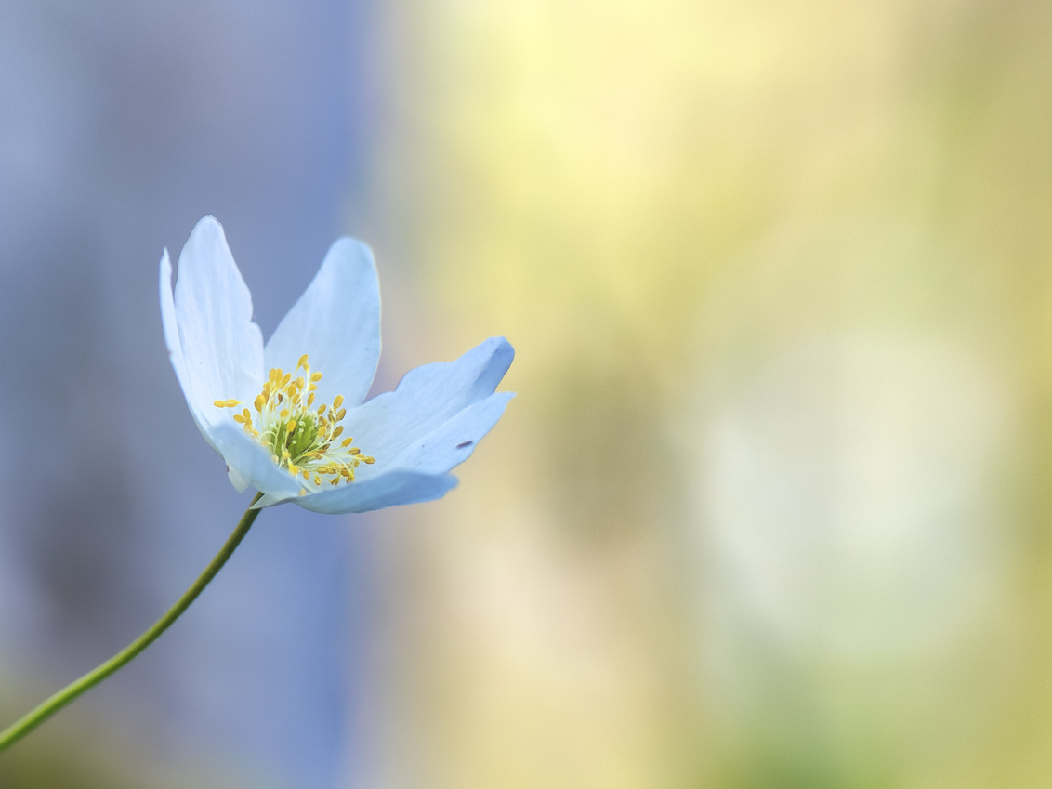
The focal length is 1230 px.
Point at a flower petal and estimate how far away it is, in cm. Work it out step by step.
Location: (177, 348)
Edges: (164, 251), (206, 440)
Apparent size = √((206 − 164)² + (440 − 251)²) = 194 px
Real size ≈ 1.4 cm
Distance = focal length × real size / apparent size = 1230 × 1.4 / 194 = 8.9 cm
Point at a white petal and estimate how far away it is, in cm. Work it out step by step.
Location: (216, 326)
Edges: (203, 217), (245, 474)
Apparent size = √((245 − 203)² + (474 − 217)²) = 260 px
Real size ≈ 2.2 cm
Distance = focal length × real size / apparent size = 1230 × 2.2 / 260 = 10.4 cm
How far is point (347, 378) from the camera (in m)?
0.11
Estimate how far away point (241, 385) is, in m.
0.11
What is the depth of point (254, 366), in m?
0.11
